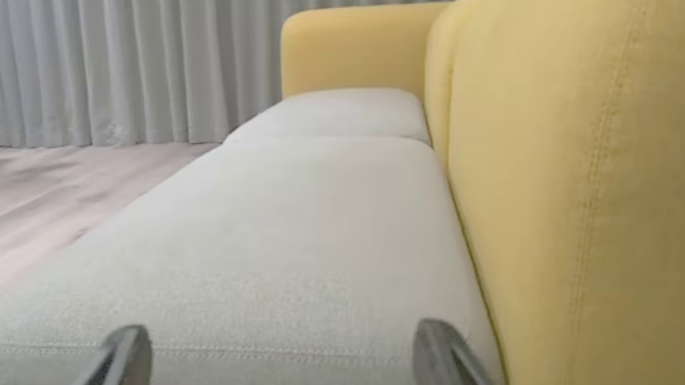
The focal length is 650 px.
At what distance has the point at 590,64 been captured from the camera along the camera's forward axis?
0.504 m

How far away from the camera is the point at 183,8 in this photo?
3771 millimetres

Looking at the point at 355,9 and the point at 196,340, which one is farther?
the point at 355,9

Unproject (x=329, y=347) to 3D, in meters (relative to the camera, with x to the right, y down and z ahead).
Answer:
(-0.011, 0.141, 0.584)

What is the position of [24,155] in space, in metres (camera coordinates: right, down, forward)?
(-1.870, -0.226, 3.738)

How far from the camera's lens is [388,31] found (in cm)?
282.0

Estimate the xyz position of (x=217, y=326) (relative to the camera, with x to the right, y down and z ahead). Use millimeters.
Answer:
(-120, 127, 607)

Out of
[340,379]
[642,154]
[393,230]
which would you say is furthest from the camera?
[393,230]

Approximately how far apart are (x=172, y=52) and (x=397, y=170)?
2.940 meters

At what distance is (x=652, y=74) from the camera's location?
46.8cm

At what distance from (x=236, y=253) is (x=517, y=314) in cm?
31.5

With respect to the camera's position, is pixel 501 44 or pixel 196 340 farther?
pixel 501 44

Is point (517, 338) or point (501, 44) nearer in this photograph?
point (517, 338)

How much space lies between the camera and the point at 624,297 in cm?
49.4

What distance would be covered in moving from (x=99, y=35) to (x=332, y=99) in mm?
2023

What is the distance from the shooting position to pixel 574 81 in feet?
1.700

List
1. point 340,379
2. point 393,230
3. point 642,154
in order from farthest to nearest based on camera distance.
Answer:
point 393,230 > point 340,379 > point 642,154

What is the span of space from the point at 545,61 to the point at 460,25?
3.473 ft

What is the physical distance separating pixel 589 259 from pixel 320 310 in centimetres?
24.5

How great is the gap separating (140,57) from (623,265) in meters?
3.705

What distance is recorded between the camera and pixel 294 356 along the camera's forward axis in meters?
0.579

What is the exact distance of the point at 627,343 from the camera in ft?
1.643

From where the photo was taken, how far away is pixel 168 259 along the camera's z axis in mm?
732
